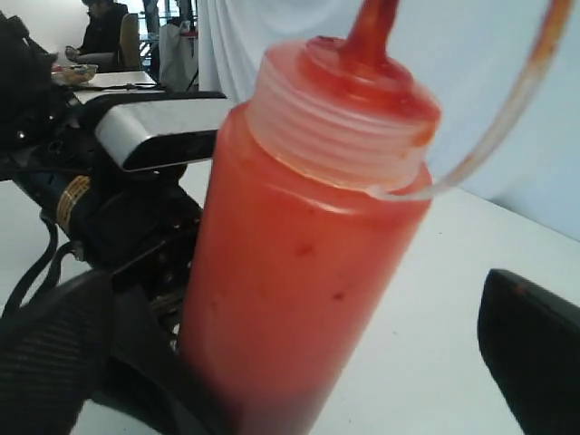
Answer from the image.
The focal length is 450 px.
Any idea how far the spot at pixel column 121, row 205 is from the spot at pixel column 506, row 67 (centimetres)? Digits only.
48.7
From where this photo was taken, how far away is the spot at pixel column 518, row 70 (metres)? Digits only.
0.520
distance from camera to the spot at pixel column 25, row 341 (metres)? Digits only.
0.084
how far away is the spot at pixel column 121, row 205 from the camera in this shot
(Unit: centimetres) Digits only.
22.1
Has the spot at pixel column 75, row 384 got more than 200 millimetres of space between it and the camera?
no
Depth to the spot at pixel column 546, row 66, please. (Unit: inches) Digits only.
19.2
